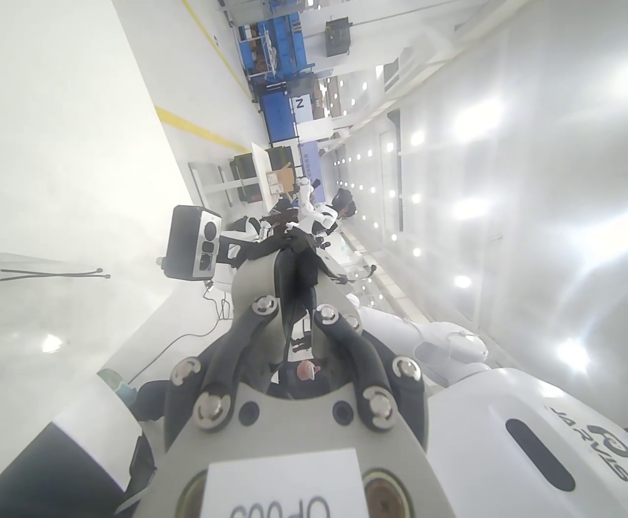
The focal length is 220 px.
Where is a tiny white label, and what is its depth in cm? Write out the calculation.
Pixel: (321, 484)
Endpoints: (206, 483), (361, 483)
Size in the image = 361 − 206 = 155 px
Physical size ≈ 3.4 cm
Distance from the camera = focal length × physical size ÷ size in the image = 220 × 3.4 ÷ 155 = 4.8 cm
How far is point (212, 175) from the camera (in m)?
2.355
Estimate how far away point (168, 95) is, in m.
1.808
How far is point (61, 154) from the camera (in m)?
0.288
